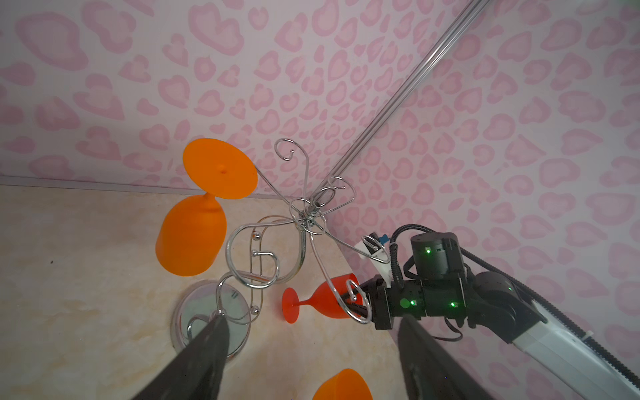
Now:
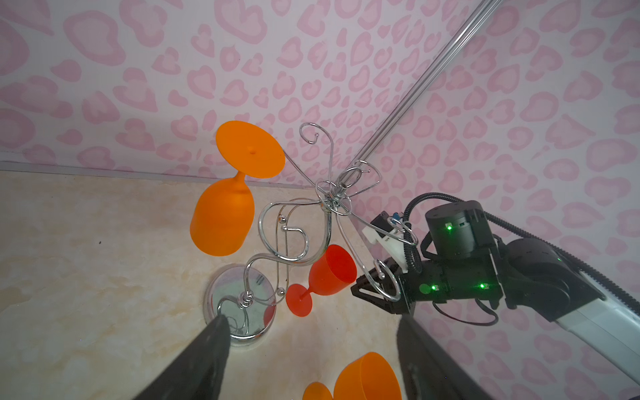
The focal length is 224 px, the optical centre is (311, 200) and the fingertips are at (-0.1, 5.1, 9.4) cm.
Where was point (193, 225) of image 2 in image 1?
[159, 245]
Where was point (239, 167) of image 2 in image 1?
[208, 188]
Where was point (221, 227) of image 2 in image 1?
[189, 247]
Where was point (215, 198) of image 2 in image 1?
[183, 218]
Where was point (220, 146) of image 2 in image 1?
[187, 165]
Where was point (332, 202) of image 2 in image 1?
[306, 221]
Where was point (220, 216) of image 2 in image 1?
[188, 236]
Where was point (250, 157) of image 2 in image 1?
[221, 176]
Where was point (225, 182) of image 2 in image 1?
[194, 200]
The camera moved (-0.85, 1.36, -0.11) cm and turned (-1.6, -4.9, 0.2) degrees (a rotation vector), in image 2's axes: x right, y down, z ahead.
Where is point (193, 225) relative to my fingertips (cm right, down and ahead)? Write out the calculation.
Match in image 1: (159, 245)
Lens distortion: small, but non-square pixels can throw off triangulation
Depth by eye: about 30.8 cm
Right of the camera: about -16.2 cm
Down from the camera: about 3.2 cm
From the fingertips = (right, down, depth) - fingertips = (-16.2, 3.2, 30.8) - (-0.1, 5.1, 9.4) = (-16.1, -1.9, 21.4) cm
Between the fingers? no
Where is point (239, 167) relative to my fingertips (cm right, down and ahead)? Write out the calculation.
Match in image 1: (208, 188)
Lens distortion: small, but non-square pixels can throw off triangulation
Depth by eye: about 21.7 cm
Right of the camera: about -6.9 cm
Down from the camera: about -3.0 cm
From the fingertips = (right, down, depth) - fingertips = (-6.9, -3.0, 21.7) - (-0.1, 5.1, 9.4) = (-6.8, -8.1, 12.3) cm
Between the fingers? no
